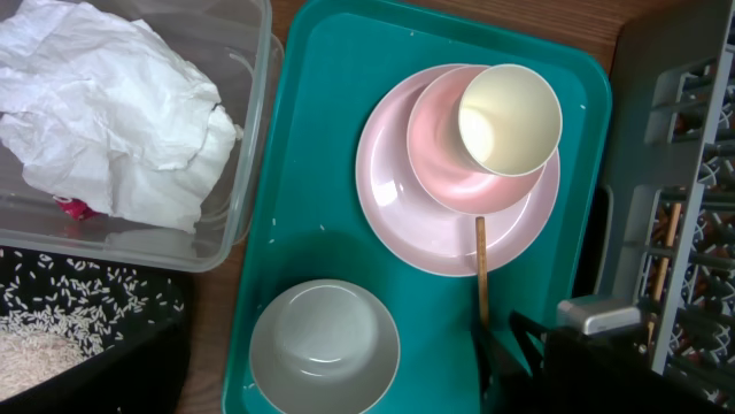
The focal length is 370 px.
how do i move the hand so it points straight at the white cup at (511, 104), left/right and up/down
[centimeters] A rough figure will do.
It needs 11 cm right and 2 cm up.
Can you confirm the whitish-pink bowl at (442, 161) lies to the right of the end effector? (Y/N)
Y
How far is the napkin at (115, 104) from my fingertips? [centimeters] A rough figure will do.
28 cm.
Is the pale pink plate at (403, 219) less than 50 cm from the gripper's fingertips? (Y/N)
Y
In the wrist view, how should the gripper be shifted to sit in line with the grey-green bowl at (324, 349)? [centimeters] A rough figure will do.
4 cm left and 19 cm down, roughly.
How much more must the gripper move forward for its fingers to be level with the whitish-pink bowl at (442, 161)? [centimeters] A rough figure will do.
Around 24 cm forward.
if the hand moves 10 cm straight ahead, does it still fall short of the grey-green bowl at (324, 349)
(Y/N)
Y
